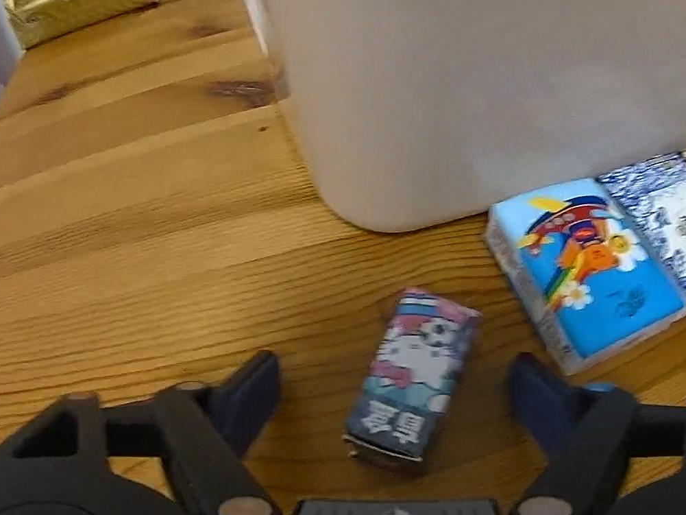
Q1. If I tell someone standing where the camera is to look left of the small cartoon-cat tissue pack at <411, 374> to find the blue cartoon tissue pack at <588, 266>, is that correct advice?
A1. no

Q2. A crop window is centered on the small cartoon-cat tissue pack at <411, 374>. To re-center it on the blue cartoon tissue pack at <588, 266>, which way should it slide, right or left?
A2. right

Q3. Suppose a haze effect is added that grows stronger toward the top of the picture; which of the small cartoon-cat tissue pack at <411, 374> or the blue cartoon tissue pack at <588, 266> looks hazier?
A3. the blue cartoon tissue pack

